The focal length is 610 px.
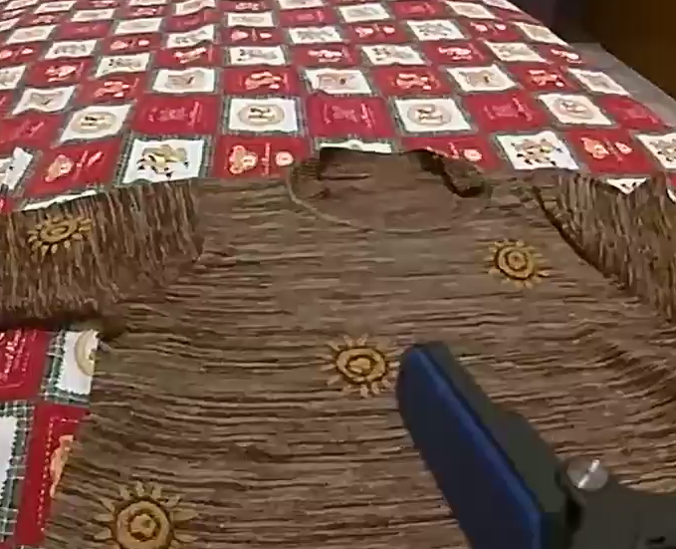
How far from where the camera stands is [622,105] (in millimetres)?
709

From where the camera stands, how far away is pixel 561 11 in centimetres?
319.3

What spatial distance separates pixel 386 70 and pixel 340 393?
1.662ft

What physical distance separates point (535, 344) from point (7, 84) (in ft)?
2.440

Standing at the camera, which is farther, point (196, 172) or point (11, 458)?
point (196, 172)

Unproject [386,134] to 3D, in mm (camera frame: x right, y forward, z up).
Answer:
(54, 624, 142)

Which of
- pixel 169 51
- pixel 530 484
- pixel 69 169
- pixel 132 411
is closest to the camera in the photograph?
pixel 530 484

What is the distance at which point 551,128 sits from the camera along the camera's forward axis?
64.4 cm

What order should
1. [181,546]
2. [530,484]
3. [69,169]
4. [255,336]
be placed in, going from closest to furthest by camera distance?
[530,484] → [181,546] → [255,336] → [69,169]

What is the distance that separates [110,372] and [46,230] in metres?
0.173

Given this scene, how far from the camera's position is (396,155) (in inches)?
22.55

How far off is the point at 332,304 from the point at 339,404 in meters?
0.086

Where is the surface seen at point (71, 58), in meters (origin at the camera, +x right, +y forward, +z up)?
(-0.385, 0.793, 0.318)

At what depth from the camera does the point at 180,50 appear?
793mm

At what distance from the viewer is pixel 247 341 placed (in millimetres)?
392

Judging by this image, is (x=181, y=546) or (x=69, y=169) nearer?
(x=181, y=546)

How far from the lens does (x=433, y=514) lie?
30.5cm

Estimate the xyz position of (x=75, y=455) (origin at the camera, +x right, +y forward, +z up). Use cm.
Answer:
(-13.8, 30.6, -10.5)

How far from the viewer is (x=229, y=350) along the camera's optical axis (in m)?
0.384

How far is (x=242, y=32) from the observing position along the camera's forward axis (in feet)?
2.850

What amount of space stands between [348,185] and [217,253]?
147mm

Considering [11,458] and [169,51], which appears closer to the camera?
[11,458]

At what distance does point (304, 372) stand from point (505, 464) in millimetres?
289
